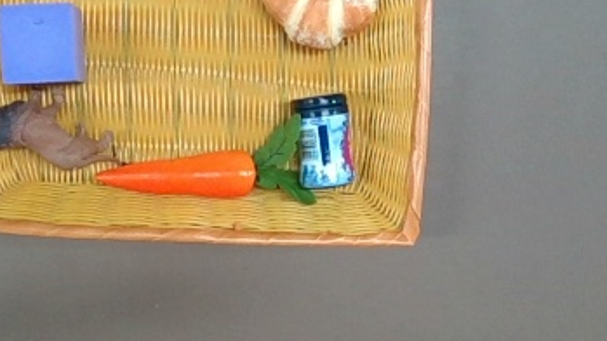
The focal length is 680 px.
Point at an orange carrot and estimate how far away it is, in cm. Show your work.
Location: (225, 173)
Edge pixels: (100, 173), (256, 173)
Size in pixels = 256 - 100 = 156 px
True size: about 13.9 cm
Depth = focal length * true size / size in pixels = 680 * 13.9 / 156 = 60.6 cm
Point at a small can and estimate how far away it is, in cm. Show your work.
Location: (324, 113)
Edge pixels: (319, 97), (328, 187)
Size in pixels = sqrt((328 - 319)^2 + (187 - 97)^2) = 90 px
True size: about 7.7 cm
Depth = focal length * true size / size in pixels = 680 * 7.7 / 90 = 58.2 cm
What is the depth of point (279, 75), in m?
0.607
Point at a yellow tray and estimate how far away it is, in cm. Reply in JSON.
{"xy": [193, 70], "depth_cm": 60.5}
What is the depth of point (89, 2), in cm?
59.1
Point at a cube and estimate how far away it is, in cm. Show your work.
Location: (39, 33)
Edge pixels: (39, 4), (42, 82)
Size in pixels = sqrt((42 - 39)^2 + (82 - 4)^2) = 78 px
True size: about 6.1 cm
Depth = focal length * true size / size in pixels = 680 * 6.1 / 78 = 53.2 cm
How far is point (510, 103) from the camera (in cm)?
61.7
